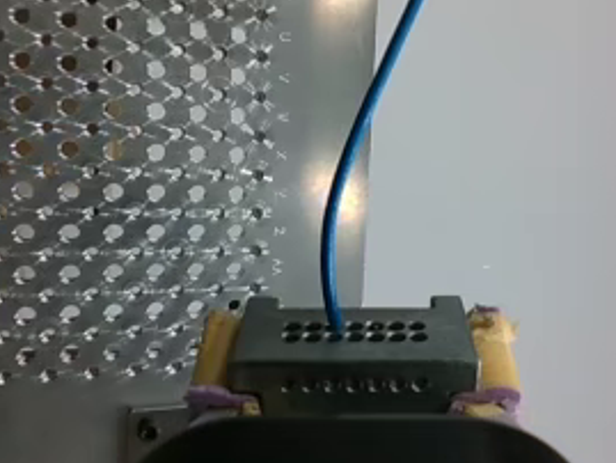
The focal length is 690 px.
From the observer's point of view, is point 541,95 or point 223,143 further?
point 541,95

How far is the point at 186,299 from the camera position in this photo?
359mm

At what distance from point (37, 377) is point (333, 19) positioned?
0.761 feet

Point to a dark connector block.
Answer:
[353,344]

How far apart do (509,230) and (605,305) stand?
0.239 m

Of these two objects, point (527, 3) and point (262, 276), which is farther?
point (527, 3)

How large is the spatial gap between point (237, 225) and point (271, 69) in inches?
3.21

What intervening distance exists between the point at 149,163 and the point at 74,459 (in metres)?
0.154

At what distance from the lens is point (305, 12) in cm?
35.4

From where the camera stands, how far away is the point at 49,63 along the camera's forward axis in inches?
12.93

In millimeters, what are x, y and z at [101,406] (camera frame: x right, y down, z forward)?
(-104, 88, 356)

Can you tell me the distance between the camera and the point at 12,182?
332mm

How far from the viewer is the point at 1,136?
328mm

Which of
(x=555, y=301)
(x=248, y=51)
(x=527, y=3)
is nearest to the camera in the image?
(x=248, y=51)

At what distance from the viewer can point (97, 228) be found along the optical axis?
0.344m

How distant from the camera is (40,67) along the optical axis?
32.8cm

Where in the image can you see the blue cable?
[351, 157]

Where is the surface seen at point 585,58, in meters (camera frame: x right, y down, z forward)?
(0.448, -0.280, 1.096)

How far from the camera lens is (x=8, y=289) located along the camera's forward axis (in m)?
0.338
